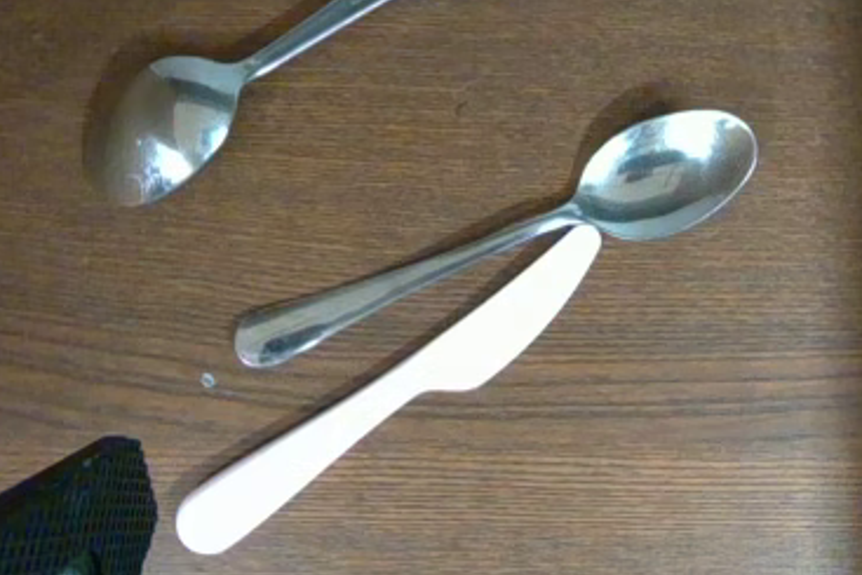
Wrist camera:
To get my fingers lined up with the pale plastic knife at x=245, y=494, which way and how far do I move sideways? (in cm) Just the number. Use signs: + is left. -> +9.4
What's the spacing between the jaw tips and the spoon at x=672, y=165? (in cm) Just the number. -> 19.8
How far away from the viewer does the pale plastic knife sit? (in cm) Just the number. -> 26.3
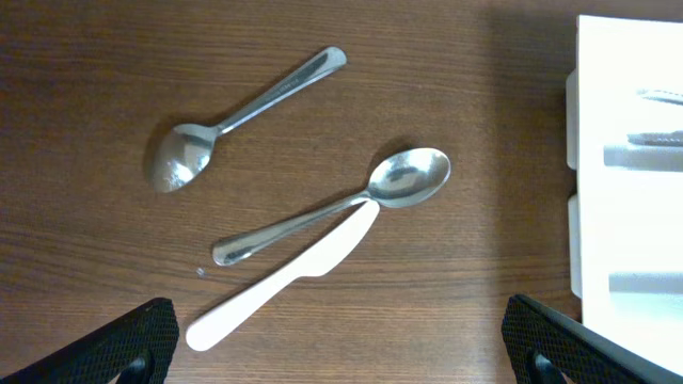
To get my fingers lined up with the white knife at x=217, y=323, which way and how far do I move sideways? (in cm) Just the number. Positive means left. -> +9.3
What's the spacing between the jaw tips and the spoon at x=186, y=148? (in cm) Just the number. -> 21.2
How far away from the viewer does the metal handle at x=328, y=60 sit? (in cm) Just the number. -> 28.7
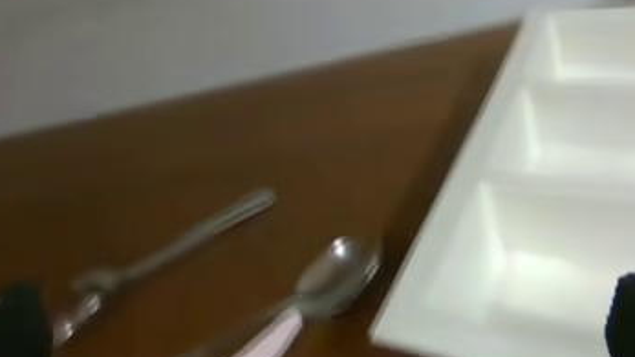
To get my fingers lined up with the spoon at x=337, y=277, which way and how far do I move sideways? (in cm) Just the number. Use signs: + is left. -> -0.3
How far away from the viewer does the spoon at x=337, y=277 sit? (in cm) Just the number. -> 35.1
